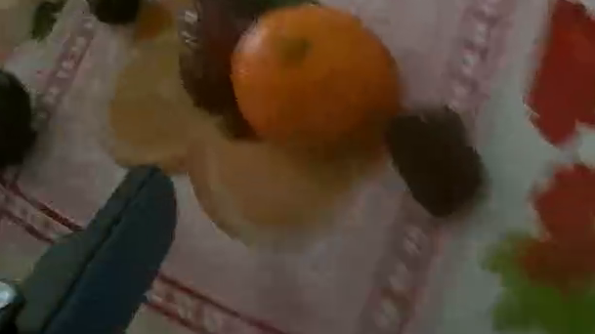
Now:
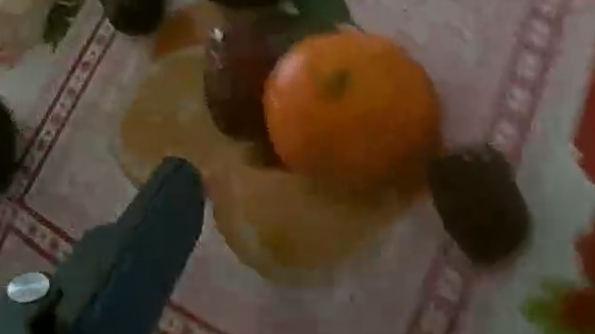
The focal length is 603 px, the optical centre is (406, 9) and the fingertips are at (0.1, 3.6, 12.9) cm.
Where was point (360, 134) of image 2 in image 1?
[321, 99]
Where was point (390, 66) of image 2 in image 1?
[349, 37]
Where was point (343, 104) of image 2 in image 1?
[303, 69]
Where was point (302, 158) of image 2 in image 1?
[270, 126]
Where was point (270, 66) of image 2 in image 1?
[236, 40]
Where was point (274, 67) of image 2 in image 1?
[240, 41]
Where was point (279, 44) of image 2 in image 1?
[246, 22]
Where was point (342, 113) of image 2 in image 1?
[303, 79]
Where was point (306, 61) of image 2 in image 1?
[269, 33]
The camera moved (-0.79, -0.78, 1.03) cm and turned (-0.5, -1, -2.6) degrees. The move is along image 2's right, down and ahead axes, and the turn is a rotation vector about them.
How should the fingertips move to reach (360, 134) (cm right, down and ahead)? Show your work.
In image 1: (321, 99)
Lens distortion: small
Without the rotation = (321, 99) rotated by (0.5, 1, 2.6) degrees = (328, 90)
Disparity in y = 90 − 134 = -44 px
Pixels from centre = 90 − 9 = 81 px
Depth = (focal length × move down − pixels from centre × move ahead) / disparity = (603 × (-0.78) − 81 × 1.03) / (-44) = (-470.34 − 83.43) / (-44) = -553.77 / (-44) = 12.6 cm
Right of the camera = (x − centre x) × depth / focal length = (360 − 406) × 12.6 / 603 = -1.0 cm
Down from the camera = (y − centre y) × depth / focal length = (134 − 9) × 12.6 / 603 = 2.6 cm
Offset = (right, down, depth) − fingertips = (-1.0, 2.6, 12.6) − (0.1, 3.6, 12.9) = (-1.1, -1.0, -0.3) cm
If I closed now, would that point be between the fingertips? maybe
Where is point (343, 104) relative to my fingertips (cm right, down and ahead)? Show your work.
In image 1: (303, 69)
Lens distortion: small
Without the rotation = (303, 69) rotated by (0.5, 1, 2.6) degrees = (311, 59)
Disparity in y = 59 − 104 = -45 px
Pixels from centre = 59 − 9 = 50 px
Depth = (focal length × move down − pixels from centre × move ahead) / disparity = (603 × (-0.78) − 50 × 1.03) / (-45) = (-470.34 − 51.5) / (-45) = -521.84 / (-45) = 11.6 cm
Right of the camera = (x − centre x) × depth / focal length = (343 − 406) × 11.6 / 603 = -1.2 cm
Down from the camera = (y − centre y) × depth / focal length = (104 − 9) × 11.6 / 603 = 1.8 cm
Offset = (right, down, depth) − fingertips = (-1.2, 1.8, 11.6) − (0.1, 3.6, 12.9) = (-1.3, -1.8, -1.3) cm
If I closed now, would that point be between the fingertips? no
